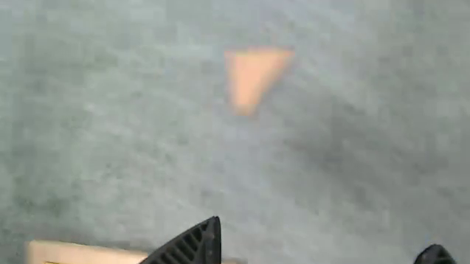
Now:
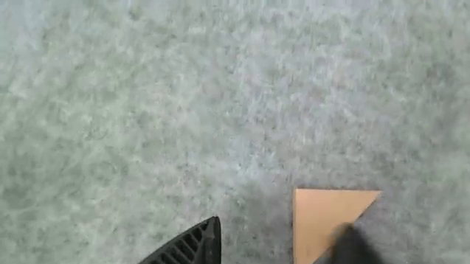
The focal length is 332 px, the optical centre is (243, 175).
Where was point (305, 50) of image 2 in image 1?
out of view
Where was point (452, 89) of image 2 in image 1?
out of view
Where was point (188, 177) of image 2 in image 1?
[158, 61]
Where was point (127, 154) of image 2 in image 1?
[112, 50]
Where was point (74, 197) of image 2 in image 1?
[82, 85]
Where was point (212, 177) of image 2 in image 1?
[175, 59]
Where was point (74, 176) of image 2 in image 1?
[78, 71]
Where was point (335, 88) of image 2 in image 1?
out of view
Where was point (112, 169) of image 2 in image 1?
[104, 63]
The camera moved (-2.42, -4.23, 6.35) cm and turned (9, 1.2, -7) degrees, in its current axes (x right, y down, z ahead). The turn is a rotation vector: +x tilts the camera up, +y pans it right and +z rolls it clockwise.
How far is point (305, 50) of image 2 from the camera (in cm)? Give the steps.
Same point in image 1: out of view, so can't triangulate
Estimated depth ~ 14.9 cm
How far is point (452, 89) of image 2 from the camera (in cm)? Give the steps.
Same point in image 1: out of view, so can't triangulate
Estimated depth ~ 14.6 cm
